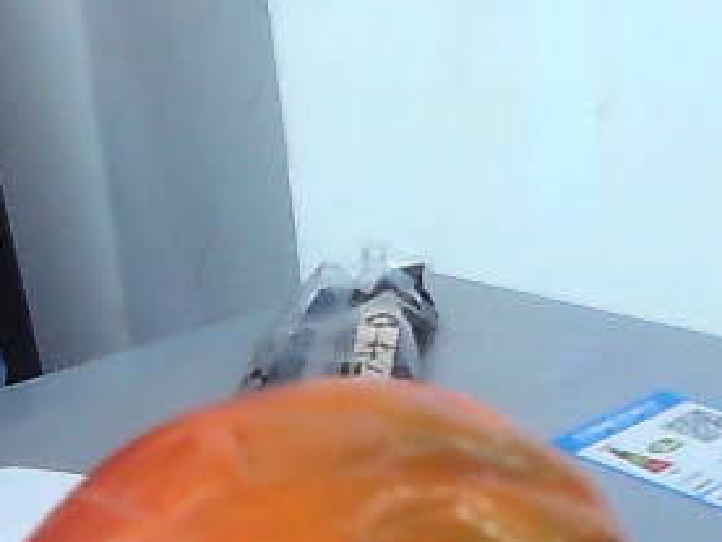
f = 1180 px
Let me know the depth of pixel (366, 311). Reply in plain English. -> Measured from the camera, pixel (366, 311) is 36.0 cm away.
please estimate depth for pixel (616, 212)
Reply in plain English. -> The camera is separated from pixel (616, 212) by 64.5 cm.
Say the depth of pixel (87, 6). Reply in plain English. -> The range from the camera to pixel (87, 6) is 64.6 cm.
